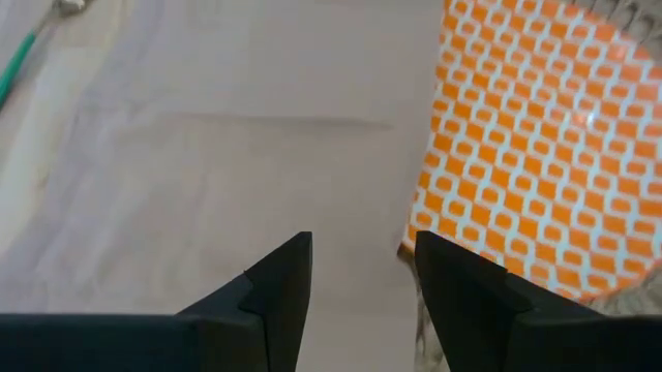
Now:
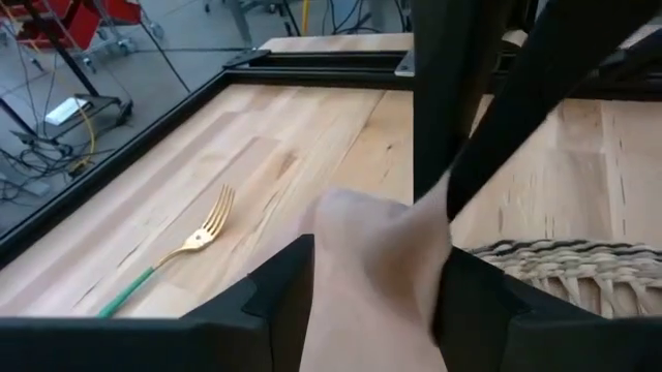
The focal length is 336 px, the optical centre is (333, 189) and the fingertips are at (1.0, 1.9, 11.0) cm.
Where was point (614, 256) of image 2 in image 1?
out of view
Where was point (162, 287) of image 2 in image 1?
[58, 51]
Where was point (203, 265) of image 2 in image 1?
[95, 23]
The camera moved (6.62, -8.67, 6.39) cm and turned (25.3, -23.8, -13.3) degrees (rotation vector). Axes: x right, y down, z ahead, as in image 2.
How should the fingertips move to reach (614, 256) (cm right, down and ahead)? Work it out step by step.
In image 1: out of view, so can't triangulate
Depth by eye: about 21.2 cm
Right of the camera: about 18.0 cm
Down from the camera: about 4.3 cm
Offset = (right, down, depth) - fingertips = (18.0, 4.3, 21.2) - (1.0, 1.9, 11.0) = (17.0, 2.4, 10.2) cm
Between the fingers? no
